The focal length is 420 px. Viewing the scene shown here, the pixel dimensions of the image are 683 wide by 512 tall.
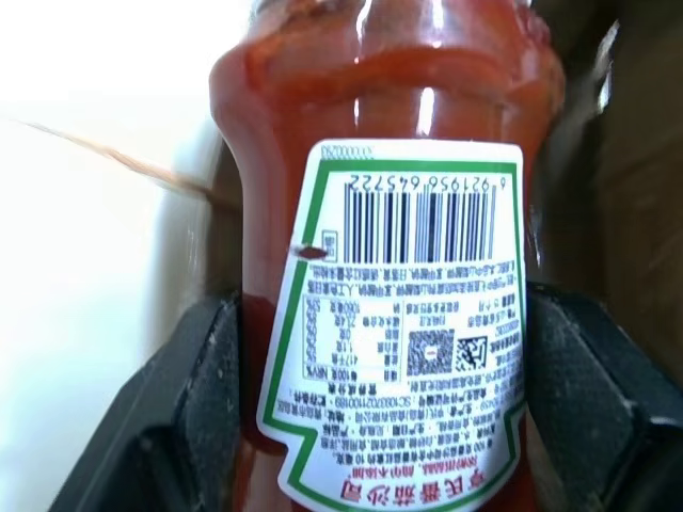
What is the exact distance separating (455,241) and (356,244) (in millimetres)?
16

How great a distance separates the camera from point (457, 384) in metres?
0.07

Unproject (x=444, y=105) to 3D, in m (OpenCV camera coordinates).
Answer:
(0.017, -0.023, 0.066)

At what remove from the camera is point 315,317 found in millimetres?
68

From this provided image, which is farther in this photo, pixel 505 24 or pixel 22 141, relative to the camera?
pixel 22 141

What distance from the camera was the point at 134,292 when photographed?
153 millimetres

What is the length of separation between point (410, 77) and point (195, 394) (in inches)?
2.25

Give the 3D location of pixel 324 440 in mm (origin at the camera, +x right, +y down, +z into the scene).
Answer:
(-2, 31, 70)

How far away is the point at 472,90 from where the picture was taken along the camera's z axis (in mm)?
66

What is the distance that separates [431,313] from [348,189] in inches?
0.93

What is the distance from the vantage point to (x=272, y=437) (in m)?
0.07

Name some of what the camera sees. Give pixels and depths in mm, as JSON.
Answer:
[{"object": "pale label", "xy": [401, 319], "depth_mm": 67}]

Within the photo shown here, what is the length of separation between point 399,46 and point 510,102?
21 mm

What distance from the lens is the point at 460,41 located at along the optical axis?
65 millimetres

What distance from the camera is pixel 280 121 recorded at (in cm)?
6.8

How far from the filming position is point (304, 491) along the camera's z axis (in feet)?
0.23

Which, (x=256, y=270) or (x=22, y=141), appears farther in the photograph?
(x=22, y=141)
